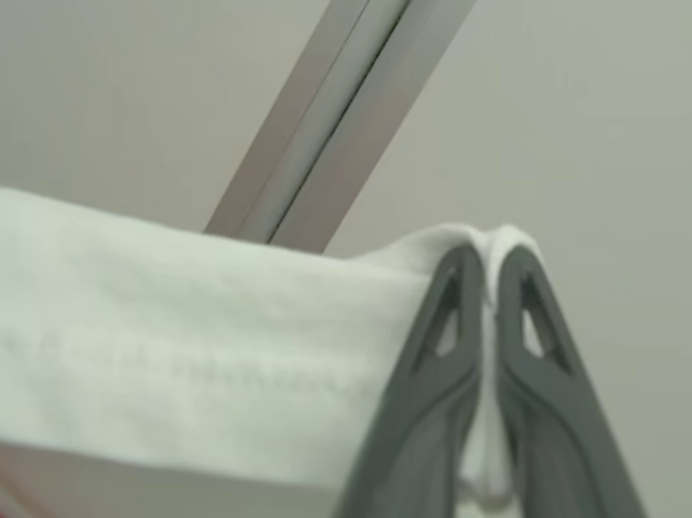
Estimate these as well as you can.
Point [477, 196] sits 0.387 m from the camera.
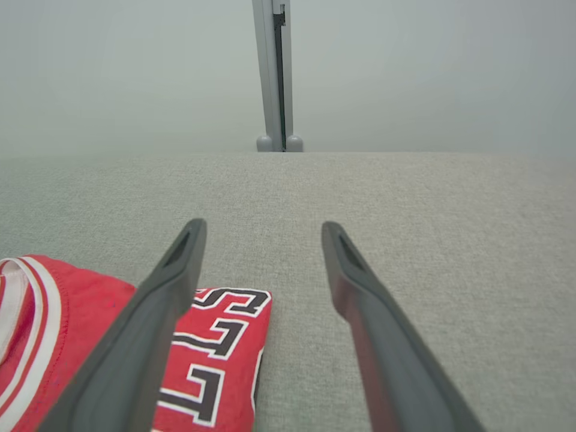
Point [451, 399] sits 0.055 m from the camera.
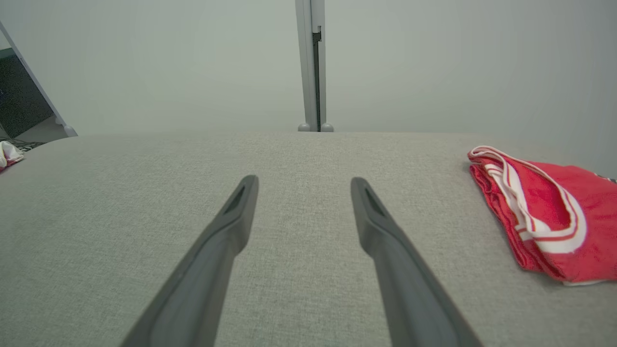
Point [67, 46] sits 0.684 m from the camera.
